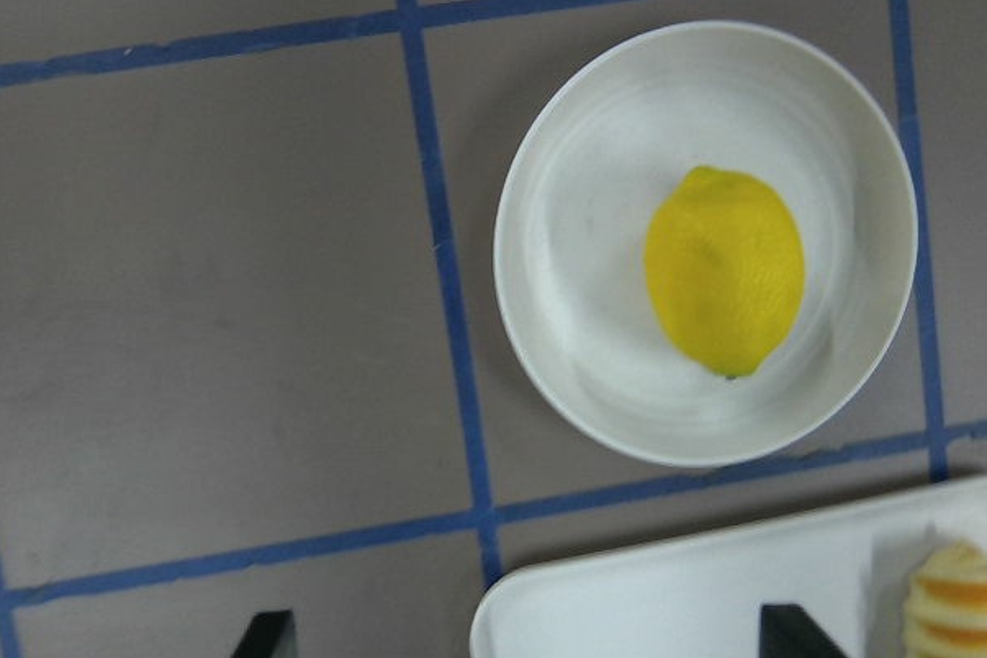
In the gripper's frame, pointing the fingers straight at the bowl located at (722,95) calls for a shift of 11 cm right and 15 cm up.
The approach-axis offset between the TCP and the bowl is 22 cm.
